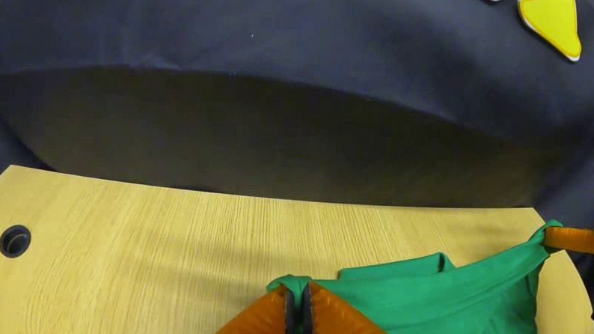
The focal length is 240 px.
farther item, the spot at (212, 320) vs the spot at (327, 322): The spot at (212, 320)
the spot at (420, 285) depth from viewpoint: 18.0 centimeters
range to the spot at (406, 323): 15.1 centimeters
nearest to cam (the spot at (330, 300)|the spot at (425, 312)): The spot at (330, 300)
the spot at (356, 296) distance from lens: 16.8 centimeters
